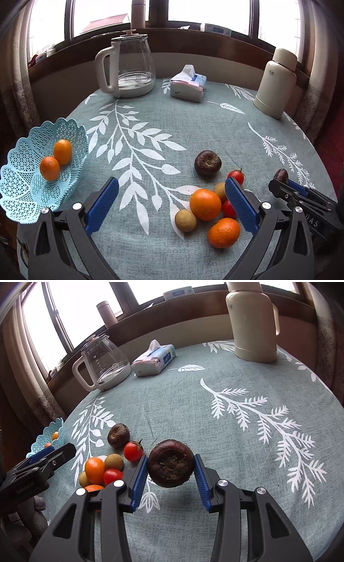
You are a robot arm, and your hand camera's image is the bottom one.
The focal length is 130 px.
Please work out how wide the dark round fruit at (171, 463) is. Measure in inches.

1.6 inches.

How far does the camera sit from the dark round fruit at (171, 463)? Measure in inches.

4.2 inches.

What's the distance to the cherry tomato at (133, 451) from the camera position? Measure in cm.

16.7 centimetres.

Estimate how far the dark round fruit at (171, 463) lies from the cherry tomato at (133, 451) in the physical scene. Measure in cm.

7.9 centimetres.

